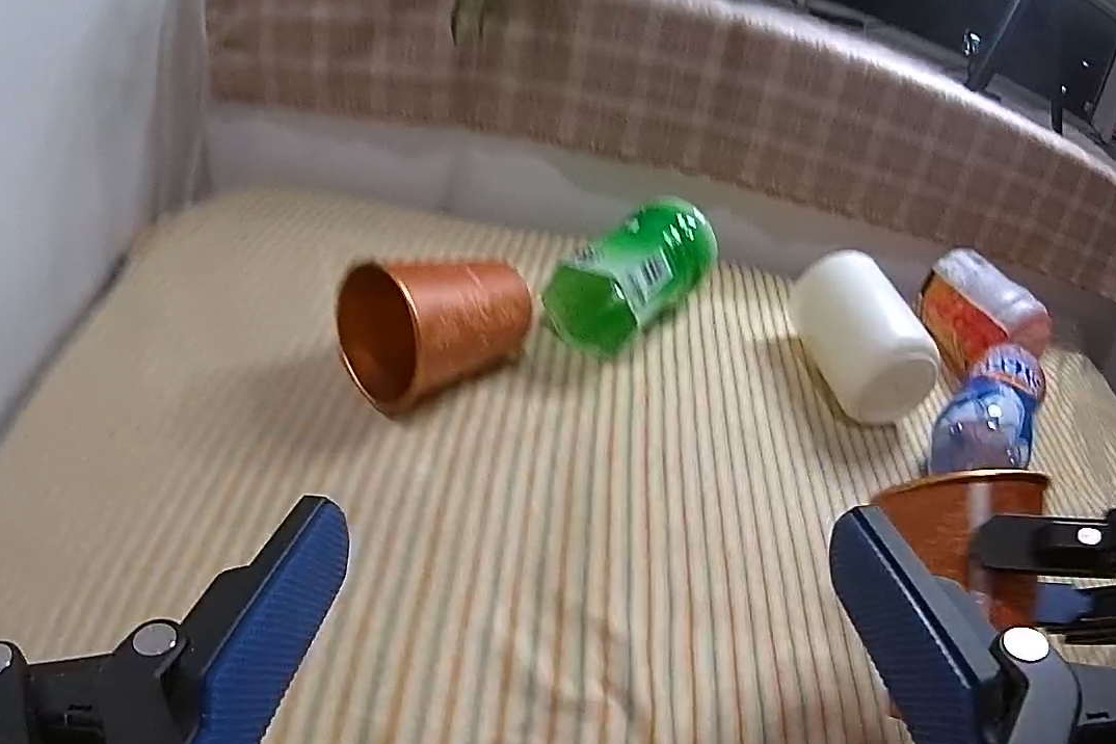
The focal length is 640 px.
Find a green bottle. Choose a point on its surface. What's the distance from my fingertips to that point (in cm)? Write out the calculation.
Where the fingertips would meet: at (579, 501), depth ≈ 13.1 cm
Green bottle: at (633, 290), depth ≈ 35.0 cm
Ahead = object depth − fingertip depth = 35.0 − 13.1 = 21.9 cm
Right of the fingertips ≈ 2.9 cm
Down from the fingertips ≈ -5.9 cm
Total distance = √(ahead² + right² + down²) = √(21.9² + 2.9² + (-5.9)²) = 22.9 cm
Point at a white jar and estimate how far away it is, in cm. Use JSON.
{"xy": [867, 337], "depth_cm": 34.9}
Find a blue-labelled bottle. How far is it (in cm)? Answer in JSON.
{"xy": [991, 409], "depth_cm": 30.3}
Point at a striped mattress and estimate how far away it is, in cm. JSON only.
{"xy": [581, 560], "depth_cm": 26.1}
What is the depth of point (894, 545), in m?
0.093
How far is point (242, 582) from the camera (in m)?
0.081
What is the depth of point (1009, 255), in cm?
51.1
